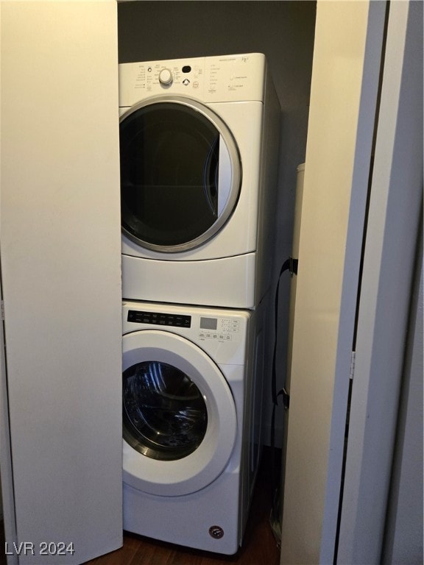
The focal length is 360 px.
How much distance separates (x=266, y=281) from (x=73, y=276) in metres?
0.81

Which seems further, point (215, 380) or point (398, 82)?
point (215, 380)

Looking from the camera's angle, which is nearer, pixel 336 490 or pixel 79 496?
pixel 336 490

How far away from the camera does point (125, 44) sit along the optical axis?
1.88 meters

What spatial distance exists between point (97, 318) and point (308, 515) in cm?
86

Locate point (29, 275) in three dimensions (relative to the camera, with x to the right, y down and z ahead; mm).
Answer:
(-591, -23, 1154)

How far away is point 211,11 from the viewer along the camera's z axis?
175 centimetres

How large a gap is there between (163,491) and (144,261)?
86 centimetres

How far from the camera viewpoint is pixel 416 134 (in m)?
0.66

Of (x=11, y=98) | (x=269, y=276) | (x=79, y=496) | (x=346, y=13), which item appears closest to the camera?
(x=346, y=13)

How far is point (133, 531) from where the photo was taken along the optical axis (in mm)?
1420

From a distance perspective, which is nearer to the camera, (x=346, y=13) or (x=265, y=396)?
(x=346, y=13)

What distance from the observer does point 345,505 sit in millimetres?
771

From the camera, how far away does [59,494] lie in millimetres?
1259

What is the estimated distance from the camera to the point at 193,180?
1261mm

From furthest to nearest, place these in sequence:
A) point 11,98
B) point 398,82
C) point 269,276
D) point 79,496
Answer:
1. point 269,276
2. point 79,496
3. point 11,98
4. point 398,82

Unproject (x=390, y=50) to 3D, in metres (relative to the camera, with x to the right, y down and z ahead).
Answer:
(0.32, -0.42, 0.64)

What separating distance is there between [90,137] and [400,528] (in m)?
1.34

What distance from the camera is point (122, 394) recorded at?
1.37 metres

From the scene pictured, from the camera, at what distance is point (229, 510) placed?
4.26ft

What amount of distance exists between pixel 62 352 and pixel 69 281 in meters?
0.24

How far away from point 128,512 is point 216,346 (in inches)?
31.1

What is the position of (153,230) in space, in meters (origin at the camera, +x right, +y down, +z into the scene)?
(-0.21, -0.19, 1.30)
